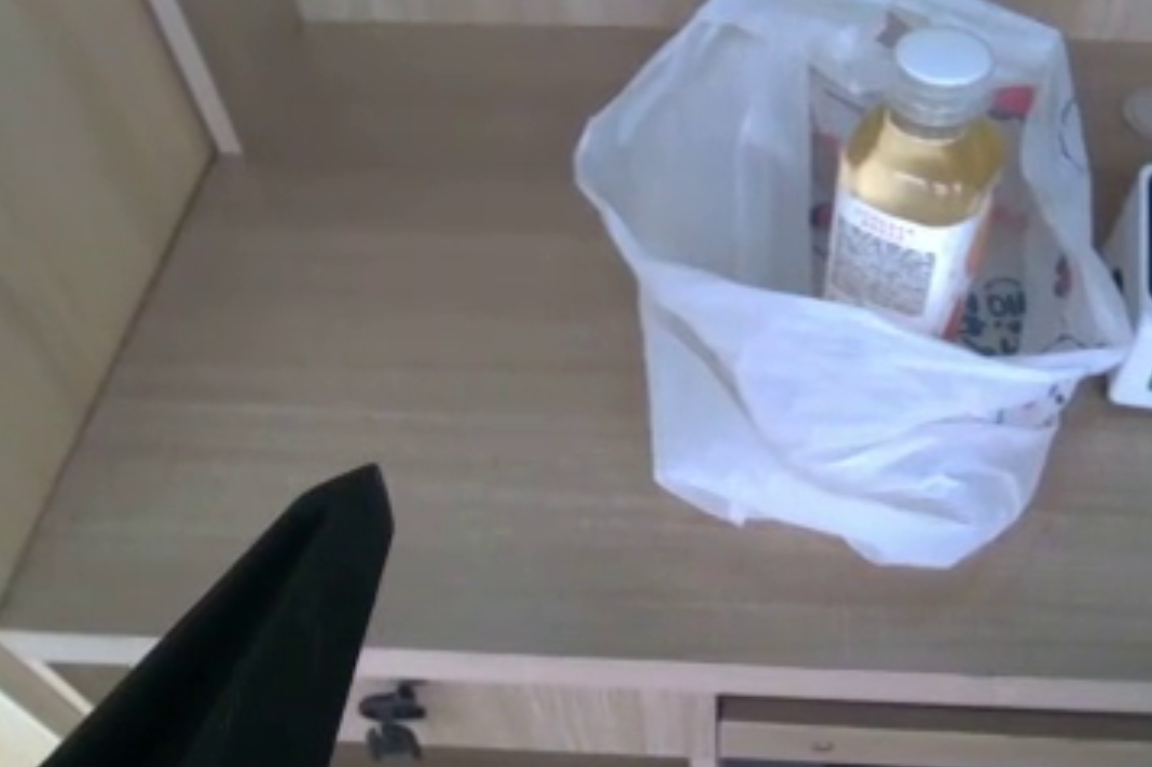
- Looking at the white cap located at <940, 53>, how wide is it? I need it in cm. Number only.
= 3.1
